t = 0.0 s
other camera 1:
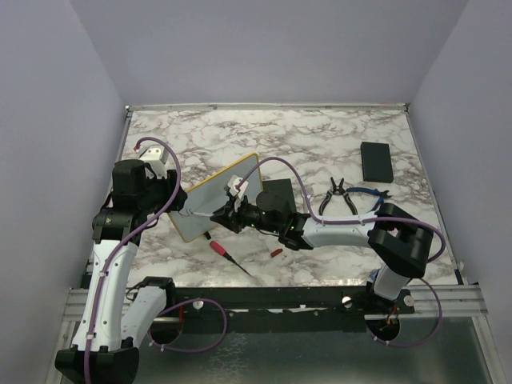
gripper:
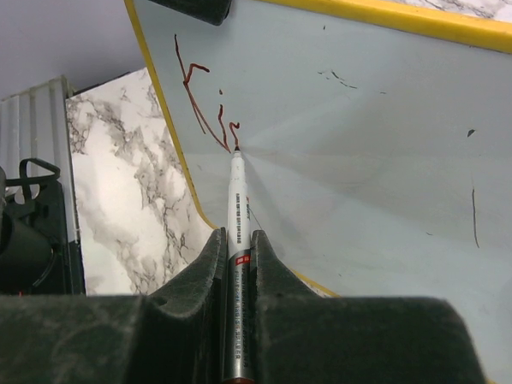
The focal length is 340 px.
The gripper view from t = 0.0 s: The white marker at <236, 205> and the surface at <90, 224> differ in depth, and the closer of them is the white marker at <236, 205>.
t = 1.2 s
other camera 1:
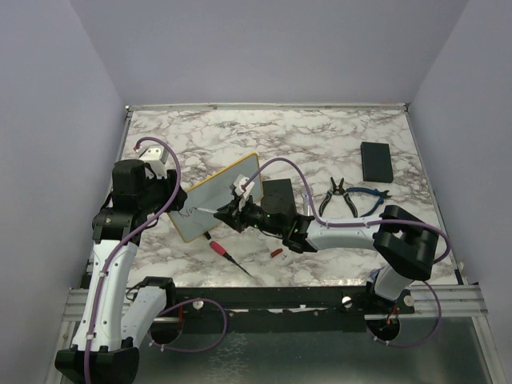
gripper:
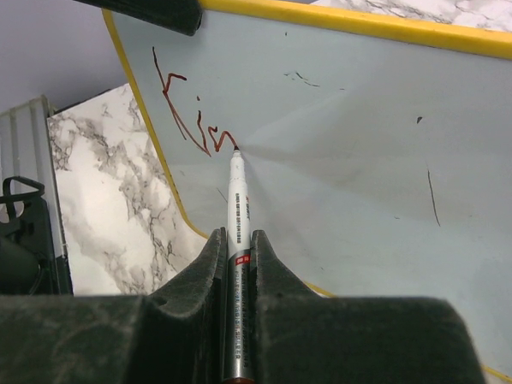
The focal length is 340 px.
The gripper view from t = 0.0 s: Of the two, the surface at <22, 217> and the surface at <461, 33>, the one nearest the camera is the surface at <461, 33>.
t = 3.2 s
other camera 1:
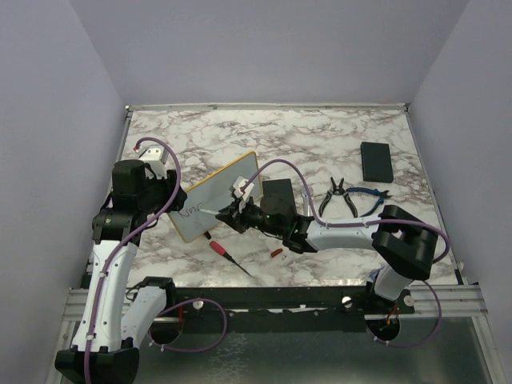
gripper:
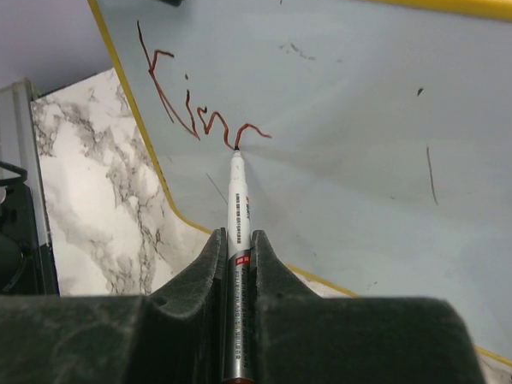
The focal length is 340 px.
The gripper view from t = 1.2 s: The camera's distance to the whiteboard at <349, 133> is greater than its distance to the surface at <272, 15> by 20 millimetres.
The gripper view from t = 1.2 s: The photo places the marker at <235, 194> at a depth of 157 millimetres.
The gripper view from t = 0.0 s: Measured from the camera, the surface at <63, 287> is 310 millimetres away.
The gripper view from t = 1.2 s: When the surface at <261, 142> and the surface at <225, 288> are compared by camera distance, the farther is the surface at <261, 142>.
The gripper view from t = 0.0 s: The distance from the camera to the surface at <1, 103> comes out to 478 millimetres.
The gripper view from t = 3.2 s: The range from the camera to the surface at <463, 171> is 135 millimetres.
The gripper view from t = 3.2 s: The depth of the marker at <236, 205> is 152 millimetres.
